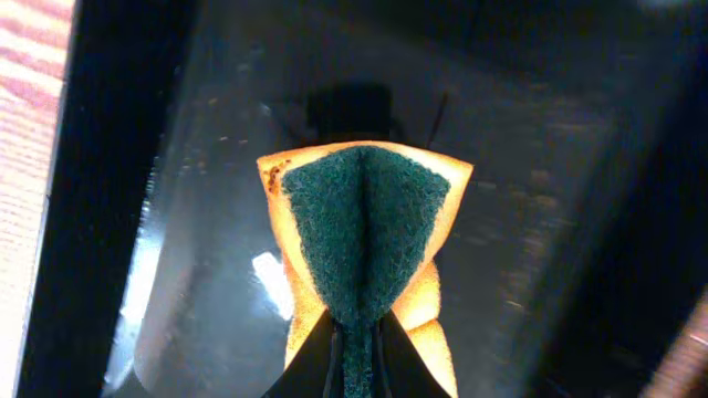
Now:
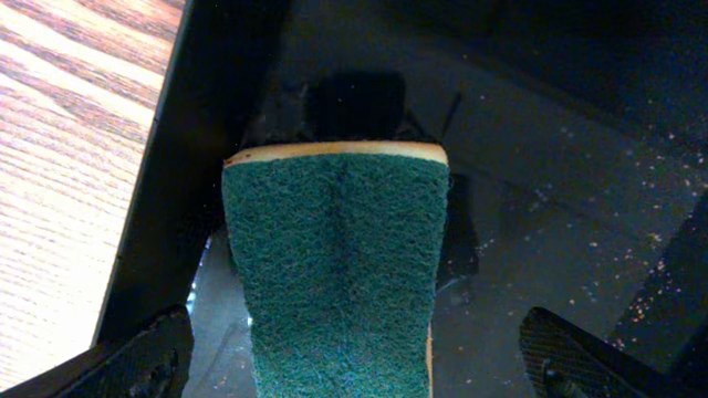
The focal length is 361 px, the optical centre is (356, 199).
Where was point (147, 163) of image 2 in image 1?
[64, 117]
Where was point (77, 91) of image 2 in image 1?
[27, 79]
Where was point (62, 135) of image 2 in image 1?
[15, 118]
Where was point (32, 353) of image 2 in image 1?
[3, 317]
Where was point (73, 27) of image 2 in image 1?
[16, 23]
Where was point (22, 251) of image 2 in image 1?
out of view
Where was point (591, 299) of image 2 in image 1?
[492, 236]
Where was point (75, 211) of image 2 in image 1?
[32, 185]
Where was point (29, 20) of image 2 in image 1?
out of view
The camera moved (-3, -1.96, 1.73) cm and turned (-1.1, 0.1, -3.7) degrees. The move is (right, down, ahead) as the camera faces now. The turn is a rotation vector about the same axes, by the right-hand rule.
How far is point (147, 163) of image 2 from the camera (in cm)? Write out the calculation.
In image 1: (64, 117)
Lens distortion: small
With the camera's turn undone = (64, 117) rotated by (1.1, -0.1, 3.7) degrees = (68, 91)
Parallax in x = 68 - 147 = -79 px
Pixels from centre = 68 - 356 = -288 px
Depth = (focal length × move right - pixels from centre × move ahead) / parallax = (361 × (-3) - (-288) × 1.73) / (-79) = (-1083 - (-498.24)) / (-79) = -584.76 / (-79) = 7.4 cm
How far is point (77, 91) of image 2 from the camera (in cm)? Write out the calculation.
In image 1: (27, 79)
Lens distortion: small
With the camera's turn undone = (27, 79) rotated by (1.1, -0.1, 3.7) degrees = (32, 50)
Parallax in x = 32 - 77 = -45 px
Pixels from centre = 32 - 356 = -324 px
Depth = (focal length × move right - pixels from centre × move ahead) / parallax = (361 × (-3) - (-324) × 1.73) / (-45) = (-1083 - (-560.52)) / (-45) = -522.48 / (-45) = 11.6 cm
